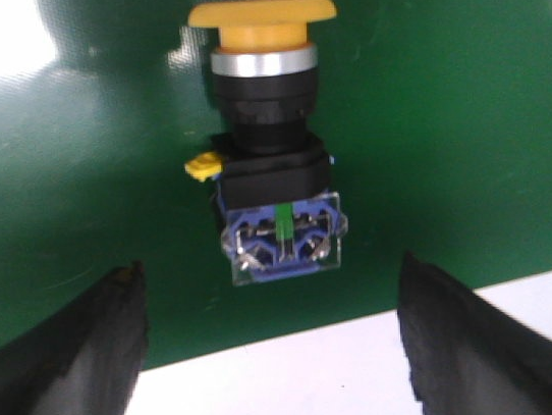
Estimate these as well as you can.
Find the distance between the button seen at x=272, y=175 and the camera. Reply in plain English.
The estimated depth of the button seen at x=272, y=175 from the camera is 14.0 cm.
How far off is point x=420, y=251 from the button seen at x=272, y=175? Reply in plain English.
As the crow flies, the button seen at x=272, y=175 to point x=420, y=251 is 7.1 cm.
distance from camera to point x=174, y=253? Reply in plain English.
The estimated depth of point x=174, y=253 from the camera is 16.8 cm.
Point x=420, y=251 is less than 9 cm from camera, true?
No
